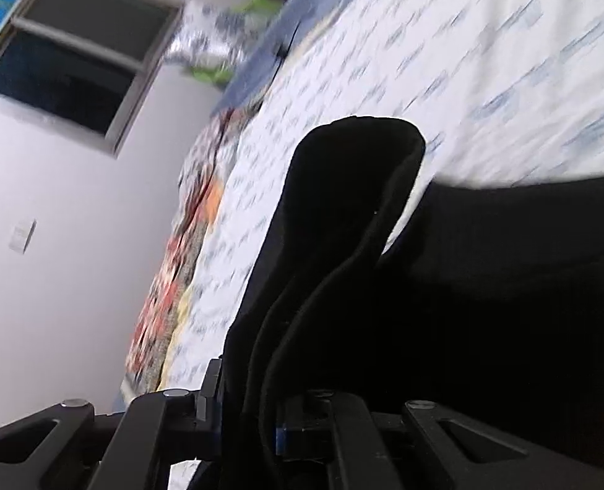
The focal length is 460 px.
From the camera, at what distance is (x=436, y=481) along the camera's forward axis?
0.067 metres

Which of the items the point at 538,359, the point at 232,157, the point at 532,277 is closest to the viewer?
the point at 538,359

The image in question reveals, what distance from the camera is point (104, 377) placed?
85.02 inches

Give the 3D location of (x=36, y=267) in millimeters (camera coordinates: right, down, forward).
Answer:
(-1353, 105, 2100)

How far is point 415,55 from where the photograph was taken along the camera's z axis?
401 millimetres

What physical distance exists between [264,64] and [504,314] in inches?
55.32

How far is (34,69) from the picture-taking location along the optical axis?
2.221 m

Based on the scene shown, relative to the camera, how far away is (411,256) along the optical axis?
265 mm

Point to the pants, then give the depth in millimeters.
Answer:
[530,311], 162 millimeters

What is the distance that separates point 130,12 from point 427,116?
109.12 inches

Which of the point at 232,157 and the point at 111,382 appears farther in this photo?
the point at 111,382

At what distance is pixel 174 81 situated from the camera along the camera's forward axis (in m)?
2.514

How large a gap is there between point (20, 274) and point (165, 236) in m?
0.809

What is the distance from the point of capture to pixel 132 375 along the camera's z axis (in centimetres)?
137.4

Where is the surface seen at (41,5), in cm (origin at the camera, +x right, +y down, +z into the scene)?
(-155.9, -152.1, 226.3)

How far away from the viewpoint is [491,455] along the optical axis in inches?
2.85

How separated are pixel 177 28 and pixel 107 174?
93.2 cm

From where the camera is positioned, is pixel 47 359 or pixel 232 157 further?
pixel 47 359
